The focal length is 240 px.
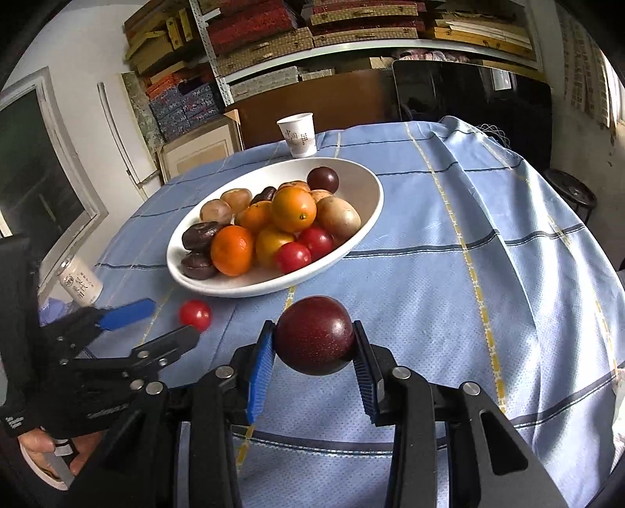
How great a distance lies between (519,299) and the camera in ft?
0.438

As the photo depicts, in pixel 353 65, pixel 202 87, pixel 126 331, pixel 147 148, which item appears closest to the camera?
pixel 126 331

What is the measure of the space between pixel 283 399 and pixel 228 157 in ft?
2.084

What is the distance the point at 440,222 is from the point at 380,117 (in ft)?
3.612

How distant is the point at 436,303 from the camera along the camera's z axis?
0.167 meters

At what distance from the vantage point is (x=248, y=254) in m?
0.207

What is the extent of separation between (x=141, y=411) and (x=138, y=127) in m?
1.813

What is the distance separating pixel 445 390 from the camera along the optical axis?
0.223 feet

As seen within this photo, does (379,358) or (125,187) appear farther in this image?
(125,187)

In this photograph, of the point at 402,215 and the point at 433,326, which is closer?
the point at 433,326

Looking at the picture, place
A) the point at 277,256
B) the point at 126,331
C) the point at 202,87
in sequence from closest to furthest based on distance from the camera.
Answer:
the point at 277,256
the point at 126,331
the point at 202,87

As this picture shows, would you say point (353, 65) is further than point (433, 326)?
Yes

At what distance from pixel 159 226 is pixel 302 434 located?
0.447 meters

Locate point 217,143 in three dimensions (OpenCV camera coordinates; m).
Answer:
(-0.563, -0.711, 1.186)

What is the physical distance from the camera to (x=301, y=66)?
38.58 inches

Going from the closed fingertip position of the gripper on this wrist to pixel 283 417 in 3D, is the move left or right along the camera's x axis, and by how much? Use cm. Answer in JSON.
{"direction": "left", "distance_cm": 2.1}

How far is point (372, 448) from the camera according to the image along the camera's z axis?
0.108 meters

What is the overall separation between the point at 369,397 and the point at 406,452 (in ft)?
0.105

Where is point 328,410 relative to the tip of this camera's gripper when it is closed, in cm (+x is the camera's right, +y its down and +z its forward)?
(0.8, 5.4, 0.3)

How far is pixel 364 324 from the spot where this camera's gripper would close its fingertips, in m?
0.056

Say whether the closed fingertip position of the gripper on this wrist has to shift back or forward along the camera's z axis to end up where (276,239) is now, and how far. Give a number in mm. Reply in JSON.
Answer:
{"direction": "forward", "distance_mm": 69}

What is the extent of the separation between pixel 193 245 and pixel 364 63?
4.288 feet

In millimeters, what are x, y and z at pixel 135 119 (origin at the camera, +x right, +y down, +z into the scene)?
(-1192, -977, 1036)

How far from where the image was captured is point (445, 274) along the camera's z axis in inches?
7.14

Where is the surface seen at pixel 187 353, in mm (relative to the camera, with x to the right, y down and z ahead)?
(-114, 78, 184)

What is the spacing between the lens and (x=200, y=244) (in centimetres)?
21.4

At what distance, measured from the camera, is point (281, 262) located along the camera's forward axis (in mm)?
184
